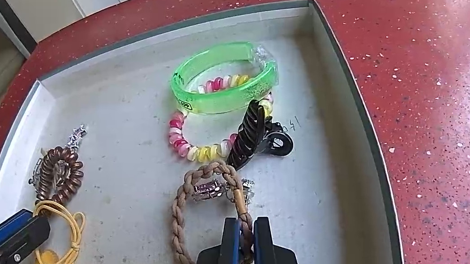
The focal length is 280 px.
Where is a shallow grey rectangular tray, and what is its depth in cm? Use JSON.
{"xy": [326, 198], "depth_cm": 13.9}
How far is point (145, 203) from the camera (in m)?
0.161
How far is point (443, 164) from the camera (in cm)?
13.5
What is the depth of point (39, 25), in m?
0.719
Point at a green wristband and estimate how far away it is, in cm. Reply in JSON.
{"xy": [229, 99], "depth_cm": 16.0}
